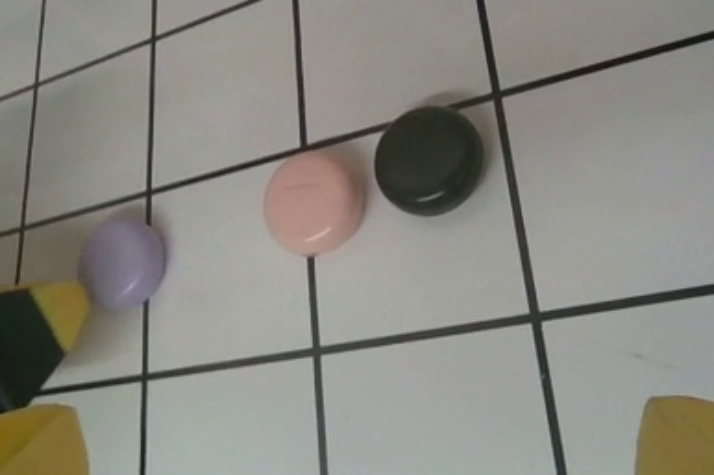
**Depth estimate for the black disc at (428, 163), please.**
The depth is 31 centimeters.

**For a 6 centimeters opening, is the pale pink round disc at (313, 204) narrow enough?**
Yes

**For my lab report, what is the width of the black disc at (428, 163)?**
Just about 5 centimeters.

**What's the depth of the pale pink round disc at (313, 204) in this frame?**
Maybe 33 centimeters.

